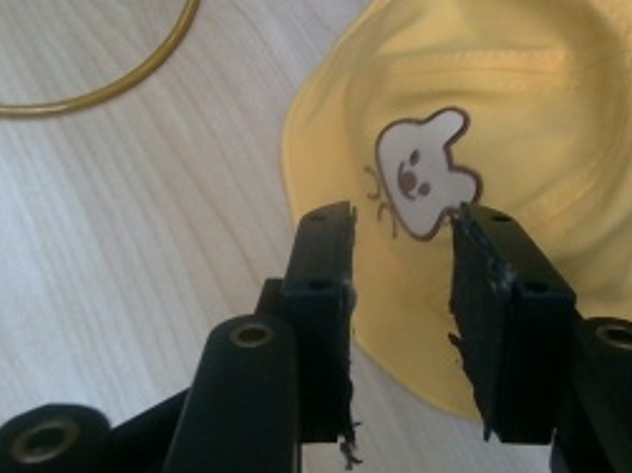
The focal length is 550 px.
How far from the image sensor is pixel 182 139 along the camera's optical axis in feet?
0.837

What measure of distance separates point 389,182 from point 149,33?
0.484 feet

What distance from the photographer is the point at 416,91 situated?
0.181 metres

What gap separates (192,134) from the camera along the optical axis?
0.256m

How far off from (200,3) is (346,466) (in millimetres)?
226

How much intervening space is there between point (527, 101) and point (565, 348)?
108mm

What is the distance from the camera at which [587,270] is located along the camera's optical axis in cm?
15.8

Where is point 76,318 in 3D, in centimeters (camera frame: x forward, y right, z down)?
(23.6, -10.0, 3.4)

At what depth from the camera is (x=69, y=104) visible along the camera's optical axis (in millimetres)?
250

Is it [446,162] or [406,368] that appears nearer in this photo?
[446,162]

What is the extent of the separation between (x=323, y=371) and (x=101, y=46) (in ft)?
0.768

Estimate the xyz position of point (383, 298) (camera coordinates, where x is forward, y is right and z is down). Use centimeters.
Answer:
(22.9, 2.9, 2.6)

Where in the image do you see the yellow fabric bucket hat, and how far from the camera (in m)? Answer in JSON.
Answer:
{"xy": [535, 114], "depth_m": 0.159}

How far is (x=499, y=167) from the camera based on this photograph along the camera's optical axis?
163mm

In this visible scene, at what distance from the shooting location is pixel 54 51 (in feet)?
0.843

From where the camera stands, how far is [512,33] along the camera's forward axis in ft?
0.544

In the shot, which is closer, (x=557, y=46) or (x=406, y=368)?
(x=557, y=46)

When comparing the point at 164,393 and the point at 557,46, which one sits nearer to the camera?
the point at 557,46
